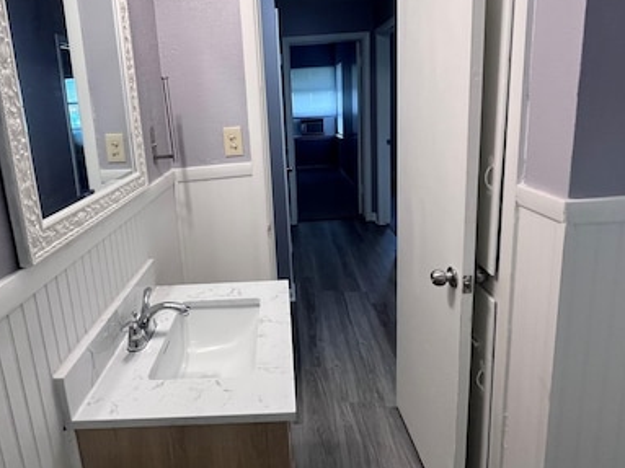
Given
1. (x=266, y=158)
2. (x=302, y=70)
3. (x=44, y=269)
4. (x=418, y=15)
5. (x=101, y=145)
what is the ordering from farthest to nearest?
(x=302, y=70) > (x=266, y=158) > (x=418, y=15) > (x=101, y=145) > (x=44, y=269)

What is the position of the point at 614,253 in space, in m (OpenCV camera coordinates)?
(0.64, 0.03, 0.97)

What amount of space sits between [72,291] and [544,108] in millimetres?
1129

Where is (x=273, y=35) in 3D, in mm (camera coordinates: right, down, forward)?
(-243, -1213, 2380)

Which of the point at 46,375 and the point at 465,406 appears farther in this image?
the point at 465,406

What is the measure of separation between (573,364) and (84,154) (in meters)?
1.25

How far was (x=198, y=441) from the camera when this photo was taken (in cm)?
93

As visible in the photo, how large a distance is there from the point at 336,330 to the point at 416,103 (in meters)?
1.60

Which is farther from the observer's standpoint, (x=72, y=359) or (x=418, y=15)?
(x=418, y=15)

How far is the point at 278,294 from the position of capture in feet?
4.68

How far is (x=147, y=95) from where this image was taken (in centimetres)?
140

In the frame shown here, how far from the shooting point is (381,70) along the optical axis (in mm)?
4046

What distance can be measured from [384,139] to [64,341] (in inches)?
147

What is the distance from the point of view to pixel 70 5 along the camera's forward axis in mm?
887

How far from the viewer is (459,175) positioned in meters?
1.19

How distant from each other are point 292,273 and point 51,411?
2.43 meters

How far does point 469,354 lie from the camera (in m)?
1.33

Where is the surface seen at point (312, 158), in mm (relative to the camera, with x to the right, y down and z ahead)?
(-36, -1563, 8324)

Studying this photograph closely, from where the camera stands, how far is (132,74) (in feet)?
4.03

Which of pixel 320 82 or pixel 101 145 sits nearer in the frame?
pixel 101 145

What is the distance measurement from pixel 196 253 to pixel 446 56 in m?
1.26

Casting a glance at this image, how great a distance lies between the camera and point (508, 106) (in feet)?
3.49

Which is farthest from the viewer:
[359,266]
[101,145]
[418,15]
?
[359,266]
